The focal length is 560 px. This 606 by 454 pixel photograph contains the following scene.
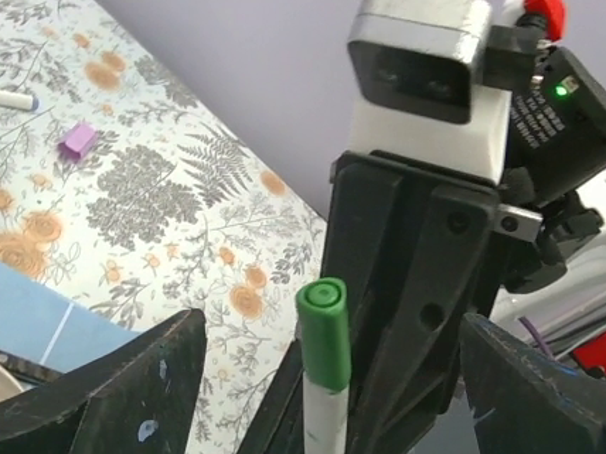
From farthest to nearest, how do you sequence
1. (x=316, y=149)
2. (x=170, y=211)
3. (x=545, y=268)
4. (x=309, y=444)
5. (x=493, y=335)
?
(x=316, y=149) → (x=170, y=211) → (x=545, y=268) → (x=309, y=444) → (x=493, y=335)

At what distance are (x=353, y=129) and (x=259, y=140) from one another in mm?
589

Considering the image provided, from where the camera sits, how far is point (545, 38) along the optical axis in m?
0.181

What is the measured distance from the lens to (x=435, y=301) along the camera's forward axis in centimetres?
18.4

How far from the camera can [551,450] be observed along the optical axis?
0.270 feet

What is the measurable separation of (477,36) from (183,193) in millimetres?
484

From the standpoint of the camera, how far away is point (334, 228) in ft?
0.653

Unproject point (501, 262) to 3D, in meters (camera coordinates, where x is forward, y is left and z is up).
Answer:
(0.208, -0.076, -0.014)

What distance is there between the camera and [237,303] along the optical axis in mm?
565

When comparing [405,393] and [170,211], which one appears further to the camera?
[170,211]

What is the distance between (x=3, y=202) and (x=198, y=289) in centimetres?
18.1

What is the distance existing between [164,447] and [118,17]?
0.768 metres

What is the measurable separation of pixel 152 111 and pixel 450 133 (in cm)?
52.9

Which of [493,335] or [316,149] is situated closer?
[493,335]

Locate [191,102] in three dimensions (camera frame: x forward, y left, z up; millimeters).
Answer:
(730, 141, 159)

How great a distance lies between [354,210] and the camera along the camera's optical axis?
0.644 feet

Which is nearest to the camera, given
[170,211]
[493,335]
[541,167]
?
[493,335]

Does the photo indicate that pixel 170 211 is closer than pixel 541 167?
No

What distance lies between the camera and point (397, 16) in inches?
6.78

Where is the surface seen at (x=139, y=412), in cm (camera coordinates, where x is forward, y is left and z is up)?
(10.2, 3.0, -3.4)

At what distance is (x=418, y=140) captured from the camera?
206mm

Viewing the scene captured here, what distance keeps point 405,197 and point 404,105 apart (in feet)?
0.109

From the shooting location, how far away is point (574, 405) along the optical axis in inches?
3.14
